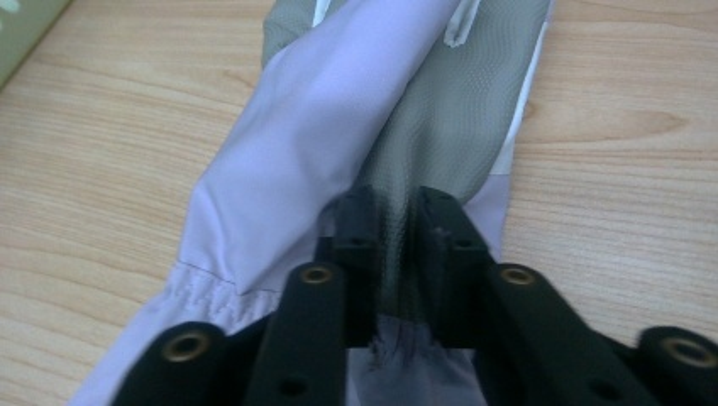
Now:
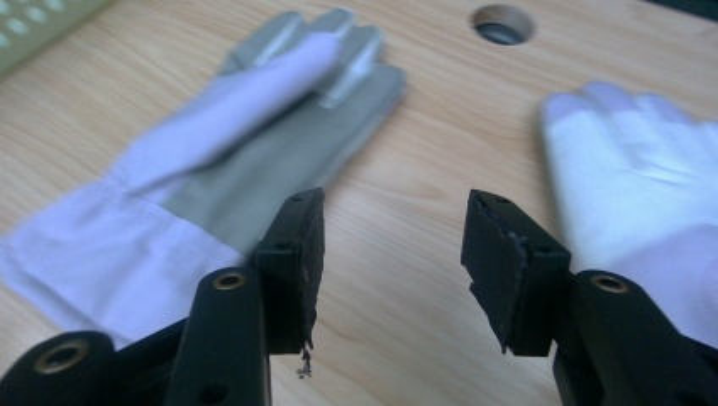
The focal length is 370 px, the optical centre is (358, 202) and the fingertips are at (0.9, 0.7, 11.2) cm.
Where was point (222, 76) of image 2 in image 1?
[279, 50]
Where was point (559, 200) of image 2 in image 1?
out of view
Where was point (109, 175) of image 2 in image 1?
[176, 267]
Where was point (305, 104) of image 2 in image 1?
[437, 46]
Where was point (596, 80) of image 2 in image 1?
out of view
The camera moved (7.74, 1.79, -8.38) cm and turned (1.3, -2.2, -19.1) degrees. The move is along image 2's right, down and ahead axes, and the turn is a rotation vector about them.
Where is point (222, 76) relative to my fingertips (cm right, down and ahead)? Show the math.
In image 1: (279, 50)
Lens distortion: small
Without the rotation = (279, 50) rotated by (-1.3, 2.2, 19.1) degrees = (346, 45)
Parallax in x = 346 - 222 = 124 px
Pixels from centre = 346 - 358 = -12 px
Depth = (focal length * move right - pixels from centre * move ahead) / parallax = (370 * 7.74 - (-12) * (-8.38)) / 124 = (2863.8 - 100.56) / 124 = 2763.24 / 124 = 22.3 cm
Right of the camera = (x - centre x) * depth / focal length = (222 - 358) * 22.3 / 370 = -8.2 cm
Down from the camera = (y - centre y) * depth / focal length = (76 - 202) * 22.3 / 370 = -7.6 cm
Offset = (right, down, depth) - fingertips = (-8.2, -7.6, 22.3) - (0.9, 0.7, 11.2) = (-9.1, -8.3, 11.1) cm
If I closed now, would that point be between the fingertips? no
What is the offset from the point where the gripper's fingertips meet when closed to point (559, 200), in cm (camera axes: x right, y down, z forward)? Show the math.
In image 1: out of view, so can't triangulate
Depth ~ 19.3 cm
Right of the camera = (x - centre x) * depth / focal length = (559 - 358) * 19.3 / 370 = 10.5 cm
Down from the camera = (y - centre y) * depth / focal length = (200 - 202) * 19.3 / 370 = -0.1 cm
Offset = (right, down, depth) - fingertips = (10.5, -0.1, 19.3) - (0.9, 0.7, 11.2) = (9.6, -0.8, 8.1) cm
If I closed now, would that point be between the fingertips? no
